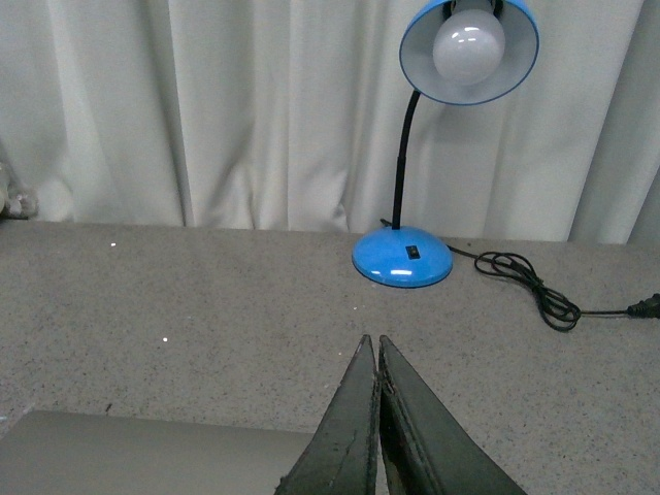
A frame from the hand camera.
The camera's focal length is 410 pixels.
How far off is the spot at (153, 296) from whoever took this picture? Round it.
roughly 20 inches

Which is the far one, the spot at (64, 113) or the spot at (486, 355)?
the spot at (64, 113)

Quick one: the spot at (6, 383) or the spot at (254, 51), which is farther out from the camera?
the spot at (254, 51)

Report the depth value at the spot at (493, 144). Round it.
roughly 23 inches

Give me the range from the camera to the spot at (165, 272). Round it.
roughly 22 inches

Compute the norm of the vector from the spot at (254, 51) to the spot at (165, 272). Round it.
roughly 13 inches

